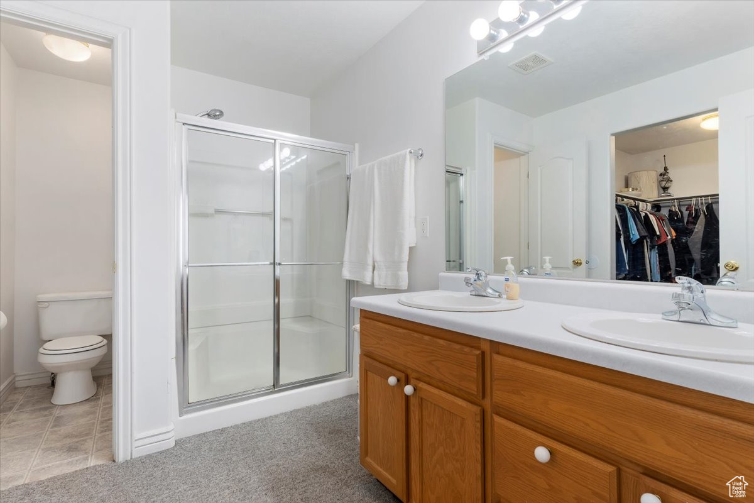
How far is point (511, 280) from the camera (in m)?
1.456
